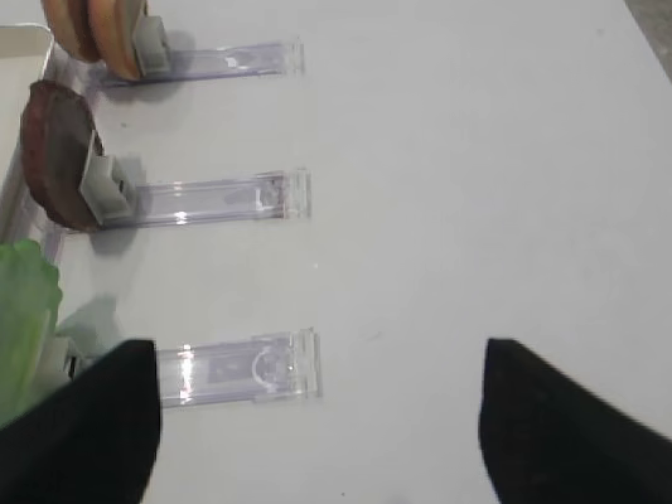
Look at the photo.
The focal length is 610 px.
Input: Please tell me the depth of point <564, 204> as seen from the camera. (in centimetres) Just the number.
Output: 40.3
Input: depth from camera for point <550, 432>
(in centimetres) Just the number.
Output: 9.1
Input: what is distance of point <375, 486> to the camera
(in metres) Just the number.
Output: 0.306
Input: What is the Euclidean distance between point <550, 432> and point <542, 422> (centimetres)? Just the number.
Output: 0.3
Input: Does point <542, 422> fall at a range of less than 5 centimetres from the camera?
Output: No
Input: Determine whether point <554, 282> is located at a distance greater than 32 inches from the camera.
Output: No
